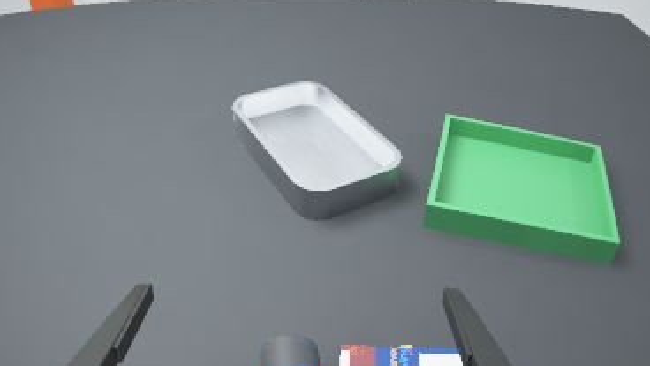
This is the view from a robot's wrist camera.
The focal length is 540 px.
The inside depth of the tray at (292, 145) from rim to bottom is 0.7 inches.
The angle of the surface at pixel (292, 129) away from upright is 90 degrees.
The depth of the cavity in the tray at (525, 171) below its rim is 0.5 inches.
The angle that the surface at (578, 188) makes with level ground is 0 degrees.
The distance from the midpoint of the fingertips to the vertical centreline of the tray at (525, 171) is 8.1 inches.
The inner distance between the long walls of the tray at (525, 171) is 3.8 inches.
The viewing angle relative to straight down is 52 degrees.
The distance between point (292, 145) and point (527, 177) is 6.4 inches.
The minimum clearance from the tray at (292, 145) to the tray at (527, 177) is 0.8 inches.
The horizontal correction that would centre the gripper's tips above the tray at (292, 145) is 7.3 inches.
